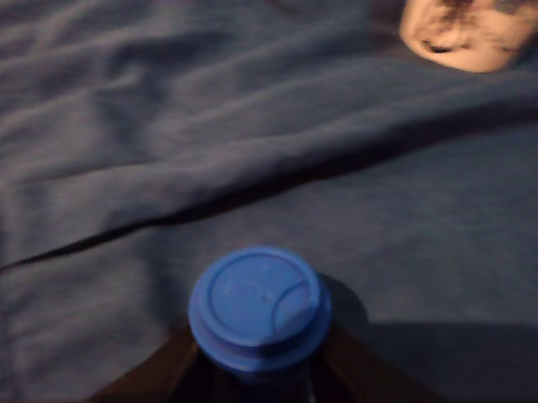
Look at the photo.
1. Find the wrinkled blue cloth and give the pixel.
(175, 159)
